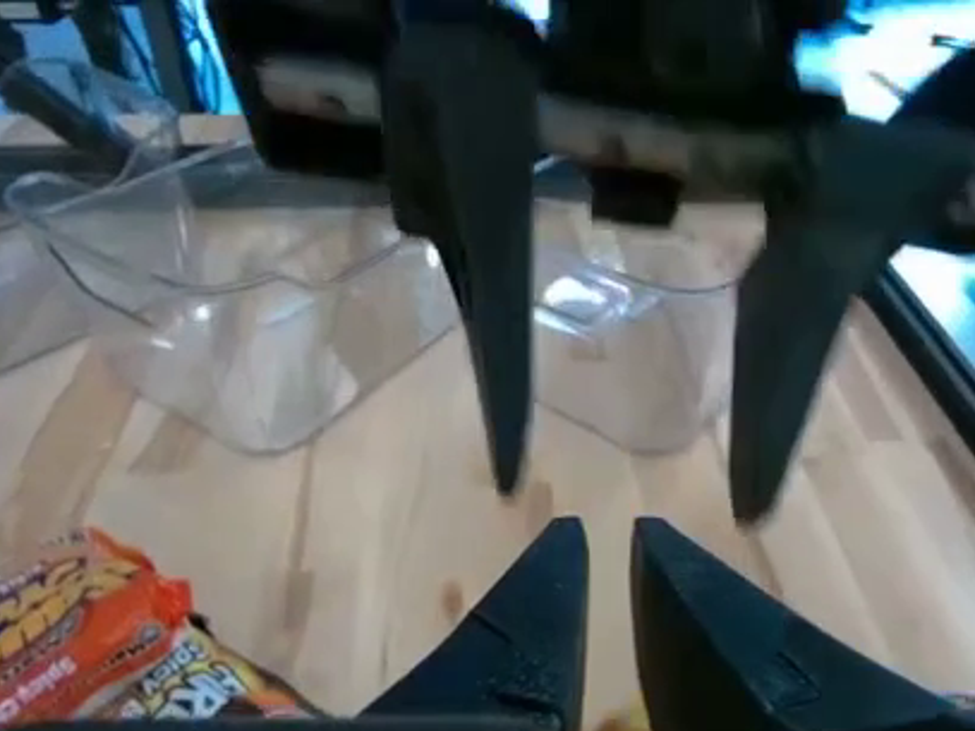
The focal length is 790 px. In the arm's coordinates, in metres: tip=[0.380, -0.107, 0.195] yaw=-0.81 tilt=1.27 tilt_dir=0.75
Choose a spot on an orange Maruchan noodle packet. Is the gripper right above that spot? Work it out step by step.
Orange Maruchan noodle packet: at (34, 645)
Going straight down, the gripper lands: below the image
Offset right in the image: about -0.162 m
Offset up in the image: about 0.072 m
Image right, in the arm's axes = (cos(yaw), sin(yaw)) = (cos(-0.81), sin(-0.81)) = (0.689, -0.724)
Image up, in the arm's axes = (-sin(yaw), cos(yaw)) = (0.724, 0.689)
Move = offset right * image right + offset up * image up = -0.162 * (0.689, -0.724) + 0.072 * (0.724, 0.689) = (-0.059, 0.167) m
Goal = tip + move = (0.380, -0.107) + (-0.059, 0.167) = (0.321, 0.060) m
Length of the move = sqrt((-0.059)^2 + 0.167^2) = 0.177 m
Lined up (within 0.02 m)? 0.177 >= 0.02, so no
